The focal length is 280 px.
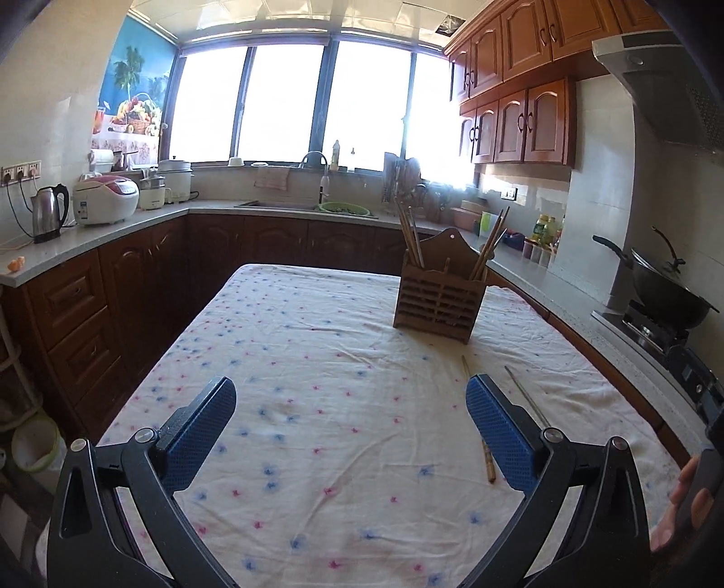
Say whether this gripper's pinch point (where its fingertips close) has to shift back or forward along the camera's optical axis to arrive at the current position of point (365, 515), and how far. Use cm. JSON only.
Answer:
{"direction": "forward", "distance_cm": 4.7}

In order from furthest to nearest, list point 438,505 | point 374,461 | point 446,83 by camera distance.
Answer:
point 446,83 → point 374,461 → point 438,505

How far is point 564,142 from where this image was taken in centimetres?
73.8

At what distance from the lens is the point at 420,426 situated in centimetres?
28.1

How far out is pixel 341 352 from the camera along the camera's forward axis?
402 millimetres

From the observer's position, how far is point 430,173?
6.581 feet

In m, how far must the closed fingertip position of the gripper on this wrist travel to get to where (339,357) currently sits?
0.263

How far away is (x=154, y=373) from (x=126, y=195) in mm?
1052

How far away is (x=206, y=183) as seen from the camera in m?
1.797

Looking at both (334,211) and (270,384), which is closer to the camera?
(270,384)

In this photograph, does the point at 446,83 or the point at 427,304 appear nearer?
the point at 427,304

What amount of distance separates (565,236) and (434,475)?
110.5 centimetres

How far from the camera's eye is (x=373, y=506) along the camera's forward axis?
0.611 ft

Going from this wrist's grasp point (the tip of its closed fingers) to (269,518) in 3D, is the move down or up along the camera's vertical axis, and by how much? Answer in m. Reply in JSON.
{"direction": "down", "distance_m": 0.140}

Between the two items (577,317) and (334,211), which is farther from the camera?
(334,211)

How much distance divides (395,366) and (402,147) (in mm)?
2024

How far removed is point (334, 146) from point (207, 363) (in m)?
1.819

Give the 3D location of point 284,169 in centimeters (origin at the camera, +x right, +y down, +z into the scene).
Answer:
(-44.9, -89.7, 178.3)

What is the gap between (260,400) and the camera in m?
0.288

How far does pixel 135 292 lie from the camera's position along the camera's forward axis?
0.967m

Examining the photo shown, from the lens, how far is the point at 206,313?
0.445 m

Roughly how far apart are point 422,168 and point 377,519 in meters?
2.250

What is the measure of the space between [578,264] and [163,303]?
73.94 inches

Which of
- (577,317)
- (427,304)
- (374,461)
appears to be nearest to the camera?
(374,461)

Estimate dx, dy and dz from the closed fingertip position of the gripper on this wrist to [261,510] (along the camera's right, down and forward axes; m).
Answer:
(-0.069, 0.137, 0.038)

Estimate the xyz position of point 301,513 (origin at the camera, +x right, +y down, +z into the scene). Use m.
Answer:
(-0.038, 0.174, 0.173)

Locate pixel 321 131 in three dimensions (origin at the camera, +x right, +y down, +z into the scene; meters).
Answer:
(-0.208, -1.263, 1.856)
